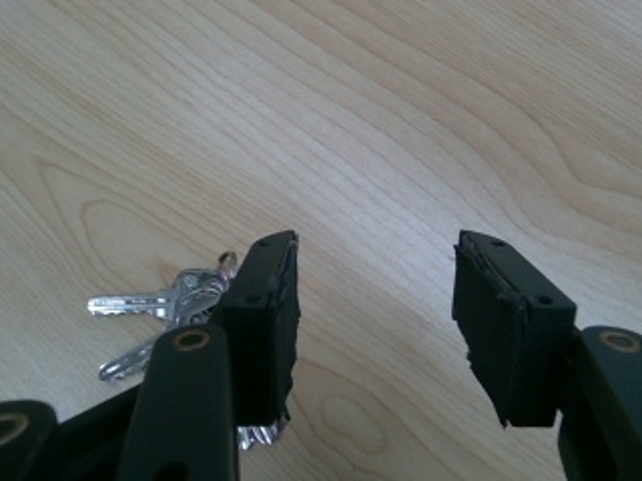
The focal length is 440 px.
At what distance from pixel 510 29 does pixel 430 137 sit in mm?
60

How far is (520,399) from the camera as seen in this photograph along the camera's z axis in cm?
7.4

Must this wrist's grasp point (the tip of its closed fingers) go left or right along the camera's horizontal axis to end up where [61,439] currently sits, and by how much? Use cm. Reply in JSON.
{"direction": "left", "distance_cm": 4.7}

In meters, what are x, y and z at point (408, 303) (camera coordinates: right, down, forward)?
(0.031, 0.022, 0.154)

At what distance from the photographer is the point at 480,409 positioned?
0.470 feet

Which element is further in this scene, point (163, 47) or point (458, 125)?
point (163, 47)

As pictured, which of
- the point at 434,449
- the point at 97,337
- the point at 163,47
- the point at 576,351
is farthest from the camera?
the point at 163,47

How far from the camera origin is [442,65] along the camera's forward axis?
0.17 m

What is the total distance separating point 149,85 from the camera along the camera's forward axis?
18.6 cm

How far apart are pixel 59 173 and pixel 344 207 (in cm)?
11.7

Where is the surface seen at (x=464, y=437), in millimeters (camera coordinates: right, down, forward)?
(48, 65, 142)

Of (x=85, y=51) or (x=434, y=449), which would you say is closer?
(x=434, y=449)

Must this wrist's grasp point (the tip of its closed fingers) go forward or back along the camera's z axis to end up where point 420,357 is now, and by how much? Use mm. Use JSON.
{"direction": "forward", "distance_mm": 37}

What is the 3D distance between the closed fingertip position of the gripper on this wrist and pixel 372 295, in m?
0.05

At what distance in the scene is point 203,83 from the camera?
18.4 centimetres

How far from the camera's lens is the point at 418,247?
158mm

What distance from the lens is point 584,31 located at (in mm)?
172

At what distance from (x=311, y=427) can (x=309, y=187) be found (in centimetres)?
8.6

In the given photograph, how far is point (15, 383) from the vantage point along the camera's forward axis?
0.16 meters

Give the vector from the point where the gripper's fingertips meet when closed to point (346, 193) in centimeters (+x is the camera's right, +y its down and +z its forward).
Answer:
(-0.4, -2.4, 5.4)

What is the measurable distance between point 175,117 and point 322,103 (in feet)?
0.20

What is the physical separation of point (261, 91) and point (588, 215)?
135 millimetres

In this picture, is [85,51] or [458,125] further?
[85,51]

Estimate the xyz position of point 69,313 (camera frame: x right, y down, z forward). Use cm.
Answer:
(-9.3, 2.7, 16.5)

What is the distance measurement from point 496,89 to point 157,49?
0.14 m

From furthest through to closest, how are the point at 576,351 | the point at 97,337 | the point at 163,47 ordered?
the point at 163,47 > the point at 97,337 > the point at 576,351

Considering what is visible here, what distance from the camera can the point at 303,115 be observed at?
175 mm
